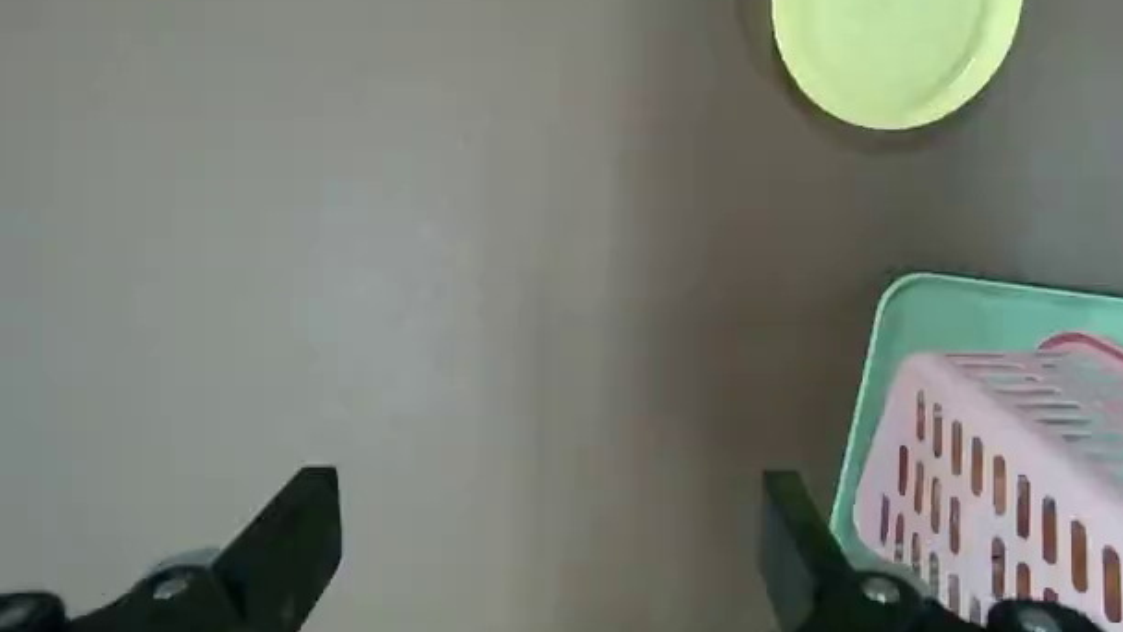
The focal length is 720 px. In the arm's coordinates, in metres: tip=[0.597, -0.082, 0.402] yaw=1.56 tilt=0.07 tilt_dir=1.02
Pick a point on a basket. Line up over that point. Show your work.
Basket: pixel (1033, 481)
Spot straight below the gripper: (558, 229)
Gap right in the picture ≈ 0.205 m
Gap up in the picture ≈ -0.077 m
Picture right, in the arm's axes = (cos(yaw), sin(yaw)) = (cos(1.56), sin(1.56)) = (0.011, 1.000)
Picture up, in the arm's axes = (-sin(yaw), cos(yaw)) = (-1.000, 0.011)
Move = gap right * picture right + gap up * picture up = 0.205 * (0.011, 1.000) + (-0.077) * (-1.000, 0.011) = (0.079, 0.204) m
New position = tip + move = (0.597, -0.082) + (0.079, 0.204) = (0.676, 0.122) m
Distance to move = sqrt(0.079^2 + 0.204^2) = 0.219 m
Already lined up (within 0.02 m)? 0.219 >= 0.02, so no
